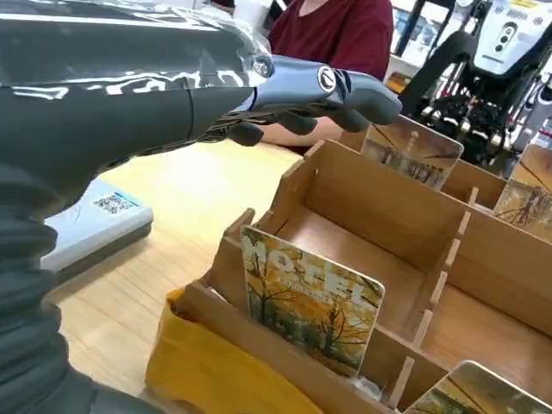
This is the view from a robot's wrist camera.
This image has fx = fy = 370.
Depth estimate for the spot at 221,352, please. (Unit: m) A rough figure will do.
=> 0.16
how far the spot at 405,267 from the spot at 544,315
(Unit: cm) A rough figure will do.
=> 8
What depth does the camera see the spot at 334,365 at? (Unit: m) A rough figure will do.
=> 0.16
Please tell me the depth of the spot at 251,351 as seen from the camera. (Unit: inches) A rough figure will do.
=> 6
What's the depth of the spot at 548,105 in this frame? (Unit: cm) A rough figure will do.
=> 146
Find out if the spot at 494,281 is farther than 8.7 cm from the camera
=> Yep
